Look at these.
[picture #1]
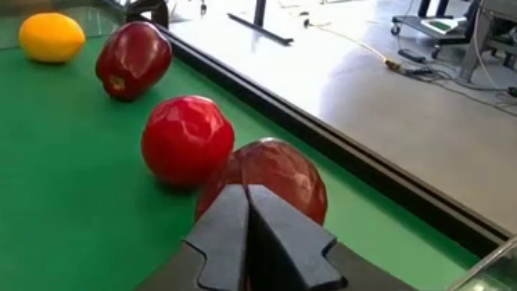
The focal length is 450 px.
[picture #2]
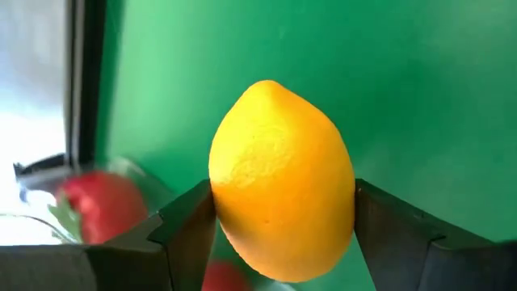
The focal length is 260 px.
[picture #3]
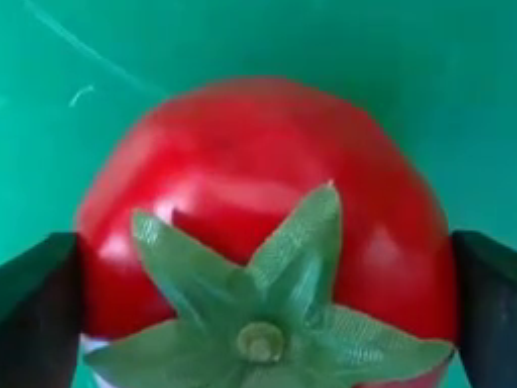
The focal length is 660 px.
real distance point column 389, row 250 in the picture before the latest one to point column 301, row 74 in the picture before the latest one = 0.1 m.
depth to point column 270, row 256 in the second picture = 0.1 m.
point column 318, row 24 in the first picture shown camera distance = 3.9 m.
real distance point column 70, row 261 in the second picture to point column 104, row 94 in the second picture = 0.2 m.
